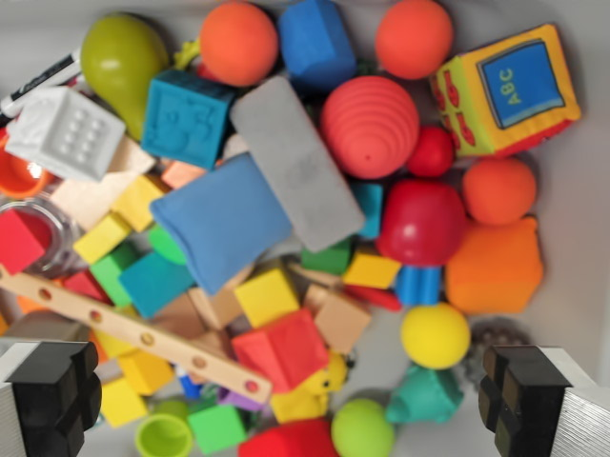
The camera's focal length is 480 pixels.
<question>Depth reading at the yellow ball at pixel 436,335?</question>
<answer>42.2 cm</answer>
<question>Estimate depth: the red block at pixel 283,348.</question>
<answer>40.4 cm</answer>
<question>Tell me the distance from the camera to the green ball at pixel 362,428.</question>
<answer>45.0 cm</answer>
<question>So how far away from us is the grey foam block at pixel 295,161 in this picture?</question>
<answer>36.3 cm</answer>
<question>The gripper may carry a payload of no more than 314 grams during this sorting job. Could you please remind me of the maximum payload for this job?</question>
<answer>314 grams</answer>
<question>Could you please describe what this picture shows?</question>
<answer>A robot gripper's two dark jaws are seen above a light-coloured surface crowded with colourful toy blocks, balls and other small objects.</answer>
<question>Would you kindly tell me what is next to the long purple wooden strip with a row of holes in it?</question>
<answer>The long strip with a row of holes is a light natural wood colour, not purple, and colourful toy blocks lie next to it.</answer>
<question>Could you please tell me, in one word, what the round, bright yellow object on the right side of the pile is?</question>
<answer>Ball</answer>
